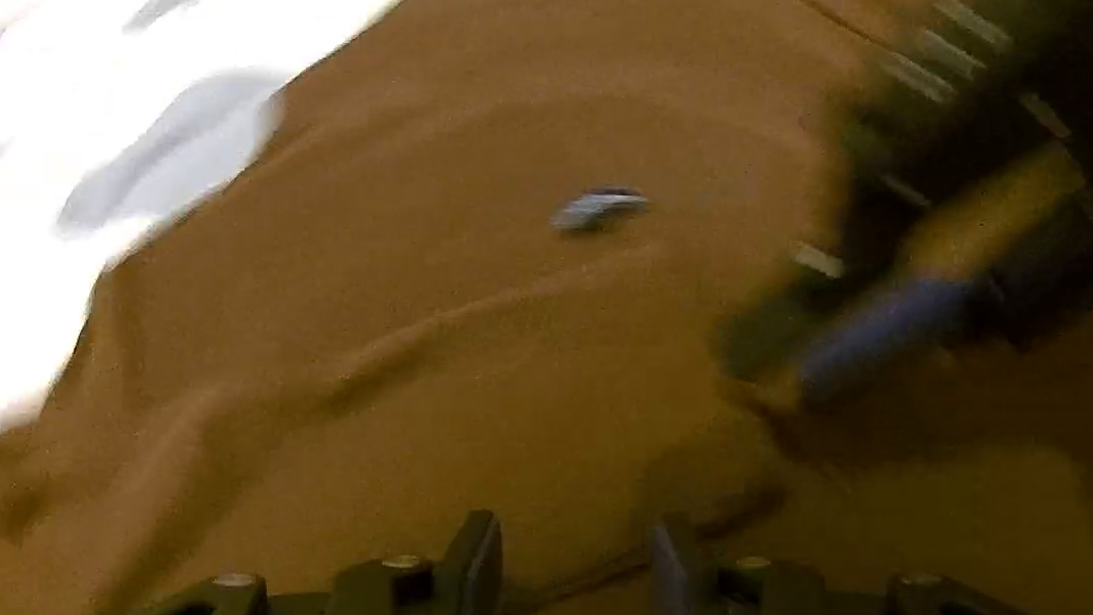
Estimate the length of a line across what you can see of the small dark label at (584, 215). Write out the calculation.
Real span ≈ 3.2 cm
Edge pixels: (555, 229), (634, 192)
Span in pixels = sqrt((634 - 555)^2 + (229 - 192)^2) = 87 px
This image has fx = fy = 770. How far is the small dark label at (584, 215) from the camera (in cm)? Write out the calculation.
Distance from the camera = focal length * real span / span in pixels = 770 * 3.2 / 87 = 28.3 cm
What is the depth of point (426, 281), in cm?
26.2
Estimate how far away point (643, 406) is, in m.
0.218
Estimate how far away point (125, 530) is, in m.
0.202
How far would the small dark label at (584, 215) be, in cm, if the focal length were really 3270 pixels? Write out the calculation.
Distance from the camera = focal length * real span / span in pixels = 3270 * 3.2 / 87 = 120.3 cm
